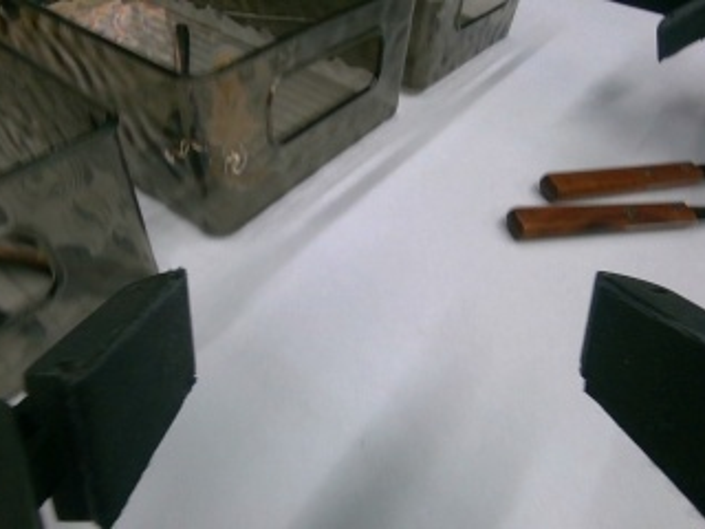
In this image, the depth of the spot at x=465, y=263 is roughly 21.6 cm.
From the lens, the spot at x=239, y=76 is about 16.9 cm away.
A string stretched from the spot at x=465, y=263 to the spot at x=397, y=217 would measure 4.0 cm.
